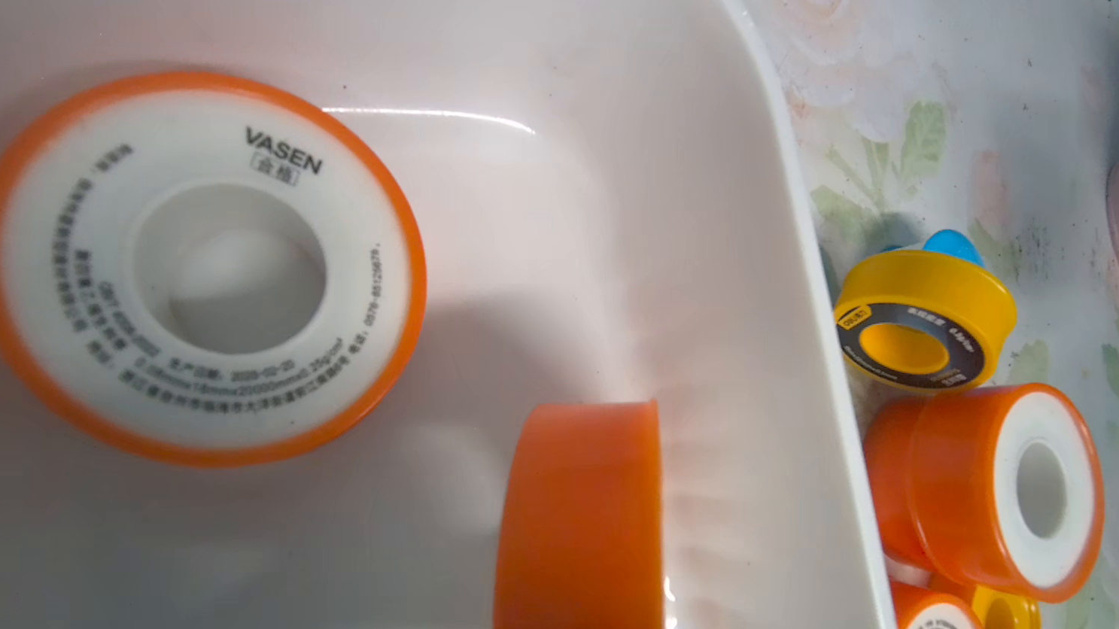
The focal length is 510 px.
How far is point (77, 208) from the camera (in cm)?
8.6
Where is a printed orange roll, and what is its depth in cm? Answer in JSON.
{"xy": [577, 580], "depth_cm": 7.2}
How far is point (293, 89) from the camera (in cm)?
11.6
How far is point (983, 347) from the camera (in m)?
0.172
